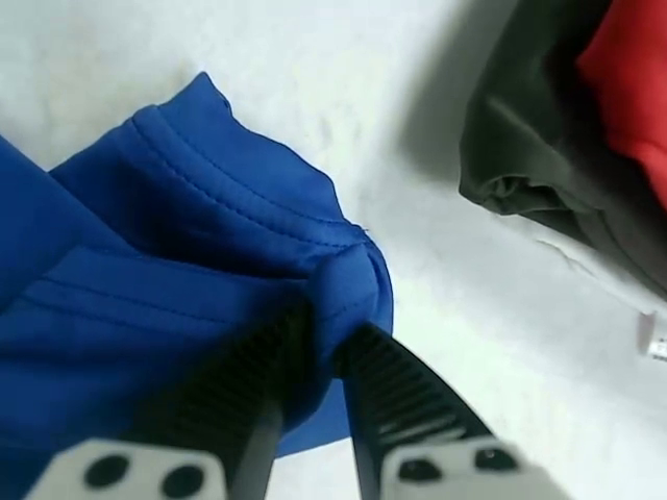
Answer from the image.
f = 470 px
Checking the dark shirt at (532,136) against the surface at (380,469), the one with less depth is the surface at (380,469).
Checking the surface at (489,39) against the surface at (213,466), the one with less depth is the surface at (213,466).
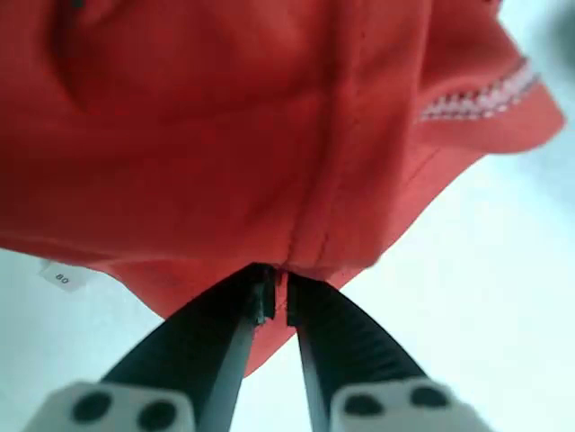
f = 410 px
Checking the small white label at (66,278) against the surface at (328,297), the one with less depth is the surface at (328,297).
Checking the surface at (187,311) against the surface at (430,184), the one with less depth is the surface at (187,311).
